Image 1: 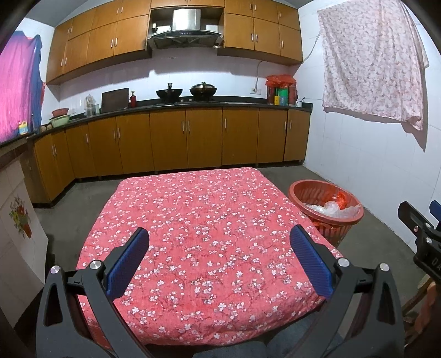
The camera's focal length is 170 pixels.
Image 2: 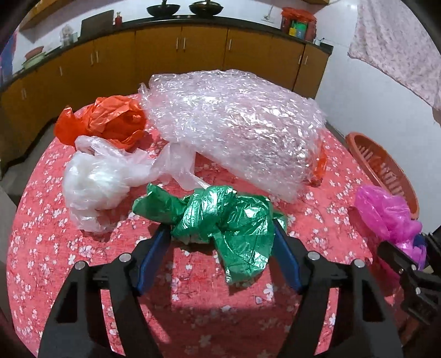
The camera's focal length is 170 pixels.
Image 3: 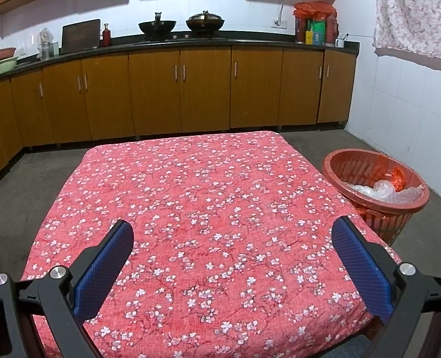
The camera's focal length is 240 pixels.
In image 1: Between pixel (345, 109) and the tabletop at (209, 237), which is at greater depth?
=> pixel (345, 109)
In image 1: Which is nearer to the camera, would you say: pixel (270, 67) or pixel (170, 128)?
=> pixel (170, 128)
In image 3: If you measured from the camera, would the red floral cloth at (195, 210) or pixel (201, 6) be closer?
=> red floral cloth at (195, 210)
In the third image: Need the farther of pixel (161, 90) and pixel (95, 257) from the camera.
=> pixel (161, 90)
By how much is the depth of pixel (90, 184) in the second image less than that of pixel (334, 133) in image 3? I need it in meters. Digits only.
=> 1.88
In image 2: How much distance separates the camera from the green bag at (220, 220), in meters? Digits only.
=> 0.10
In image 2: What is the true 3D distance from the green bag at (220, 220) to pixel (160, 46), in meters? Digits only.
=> 1.48
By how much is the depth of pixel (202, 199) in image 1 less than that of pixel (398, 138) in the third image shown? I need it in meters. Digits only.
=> 0.93
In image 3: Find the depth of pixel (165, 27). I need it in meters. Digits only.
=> 1.55
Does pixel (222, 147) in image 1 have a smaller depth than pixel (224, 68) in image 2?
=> nope
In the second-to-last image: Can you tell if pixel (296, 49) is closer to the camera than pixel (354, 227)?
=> nope
